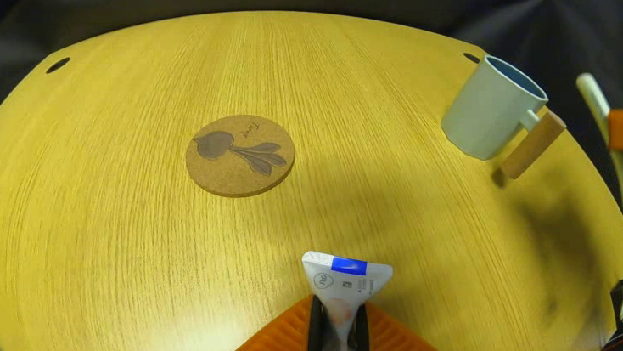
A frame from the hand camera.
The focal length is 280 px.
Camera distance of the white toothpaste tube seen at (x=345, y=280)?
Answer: 12.8 cm.
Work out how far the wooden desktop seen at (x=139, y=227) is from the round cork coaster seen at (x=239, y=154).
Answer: 10.1 cm.
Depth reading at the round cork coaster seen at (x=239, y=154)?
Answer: 21.3 cm.
